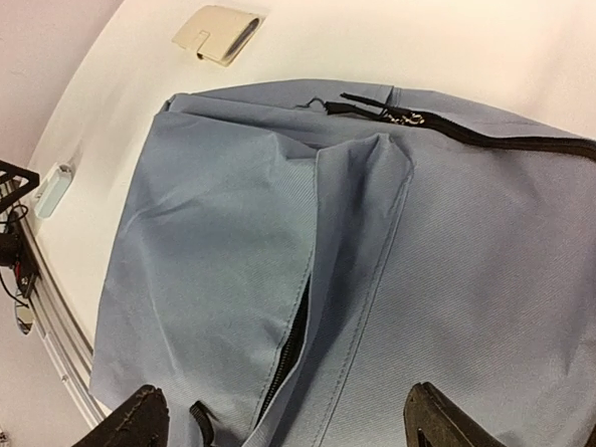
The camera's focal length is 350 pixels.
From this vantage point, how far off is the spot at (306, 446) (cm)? ~15.9 centimetres
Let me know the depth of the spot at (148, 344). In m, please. ~0.207 metres
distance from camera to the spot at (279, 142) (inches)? ~7.2 inches
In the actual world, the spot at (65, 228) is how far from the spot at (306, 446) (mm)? ~496 millimetres
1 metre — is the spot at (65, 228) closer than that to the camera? yes
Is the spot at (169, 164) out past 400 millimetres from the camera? no
